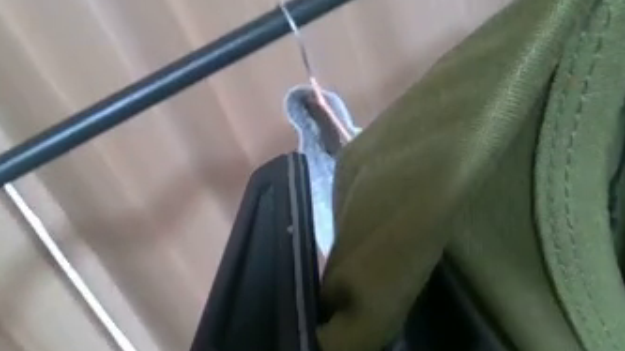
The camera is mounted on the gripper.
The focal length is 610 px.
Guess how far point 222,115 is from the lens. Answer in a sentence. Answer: It's 743 millimeters away.
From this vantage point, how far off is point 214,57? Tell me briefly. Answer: About 436 millimeters from the camera.
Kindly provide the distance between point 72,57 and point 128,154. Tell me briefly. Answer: Roughly 132 millimeters in a straight line.
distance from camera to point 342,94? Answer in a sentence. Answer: It's roughly 823 millimeters from the lens.
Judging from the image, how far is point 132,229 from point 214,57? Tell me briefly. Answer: Best guess: 398 millimeters.
